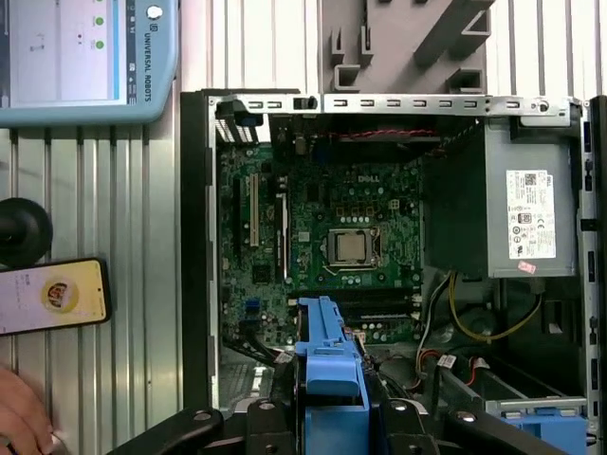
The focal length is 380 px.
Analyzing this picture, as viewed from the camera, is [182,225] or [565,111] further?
[565,111]

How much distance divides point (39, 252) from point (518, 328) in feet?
1.839

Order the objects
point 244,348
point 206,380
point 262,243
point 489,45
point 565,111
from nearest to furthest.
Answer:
point 206,380, point 565,111, point 244,348, point 262,243, point 489,45

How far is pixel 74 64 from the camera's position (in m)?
0.433

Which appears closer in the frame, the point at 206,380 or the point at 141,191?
the point at 206,380

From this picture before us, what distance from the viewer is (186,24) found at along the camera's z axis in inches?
18.47

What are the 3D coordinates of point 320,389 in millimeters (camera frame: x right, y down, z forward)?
(6, 54, 129)

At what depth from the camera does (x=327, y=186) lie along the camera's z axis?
459 millimetres

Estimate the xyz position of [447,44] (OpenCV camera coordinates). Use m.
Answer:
(0.167, -0.218, 0.429)

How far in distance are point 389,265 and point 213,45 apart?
35.3 centimetres

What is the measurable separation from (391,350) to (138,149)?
1.310 ft

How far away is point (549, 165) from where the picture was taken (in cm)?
32.7

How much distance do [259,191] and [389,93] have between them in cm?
20.7

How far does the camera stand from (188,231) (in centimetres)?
29.5

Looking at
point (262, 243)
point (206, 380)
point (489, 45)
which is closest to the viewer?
point (206, 380)

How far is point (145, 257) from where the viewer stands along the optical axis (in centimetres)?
46.1

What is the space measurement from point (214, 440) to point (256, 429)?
14mm

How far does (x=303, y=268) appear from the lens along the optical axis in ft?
1.491

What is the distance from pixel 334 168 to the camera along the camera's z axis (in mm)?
460

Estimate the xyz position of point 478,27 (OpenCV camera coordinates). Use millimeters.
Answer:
(219, -255, 462)

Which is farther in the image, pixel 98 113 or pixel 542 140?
pixel 98 113

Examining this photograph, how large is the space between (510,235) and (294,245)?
0.758 ft

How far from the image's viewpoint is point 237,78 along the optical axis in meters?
0.470
